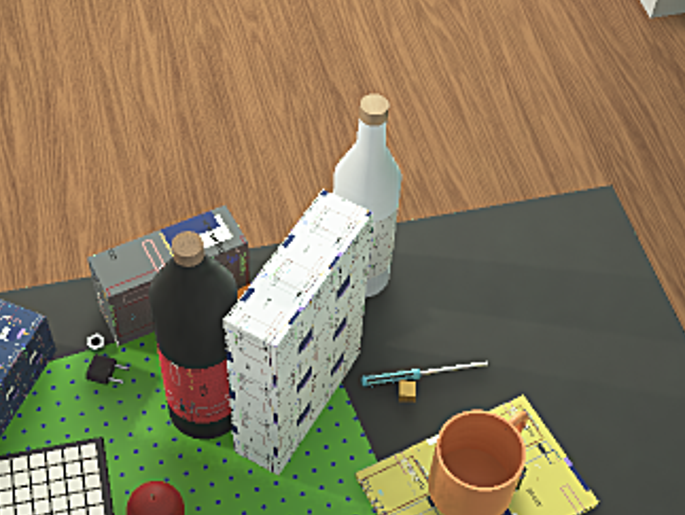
### How far from the camera would you say the bottle @ (372, 187) is? [m] Answer in JSON.
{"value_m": 1.28}

### How far from the camera would you say the mug @ (478, 463) is? [m] Answer in JSON.
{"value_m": 1.23}

### How far from the camera would you say pixel (115, 51) is? [m] Answer in JSON.
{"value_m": 2.86}

### How far from the camera would you say pixel (45, 488) is? [m] Answer in JSON.
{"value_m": 1.24}

### How far from the camera would you say pixel (543, 346) is? [m] Answer in JSON.
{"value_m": 1.40}

### How far from the camera would you say pixel (213, 270) is? [m] Answer in JSON.
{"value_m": 1.11}

